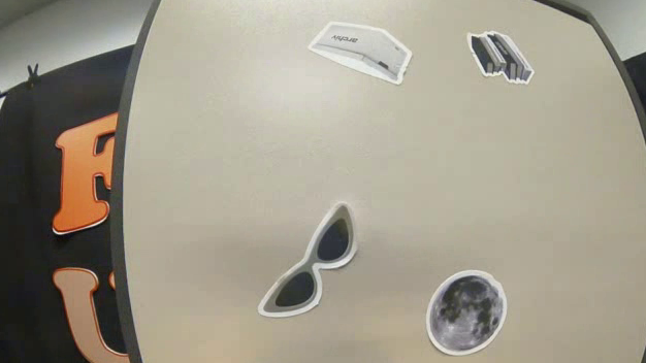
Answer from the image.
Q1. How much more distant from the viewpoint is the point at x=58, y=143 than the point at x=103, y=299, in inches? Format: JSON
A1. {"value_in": 3.2}

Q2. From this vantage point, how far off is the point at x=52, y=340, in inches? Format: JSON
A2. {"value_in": 20.2}

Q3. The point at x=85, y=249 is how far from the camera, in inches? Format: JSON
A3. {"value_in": 22.3}

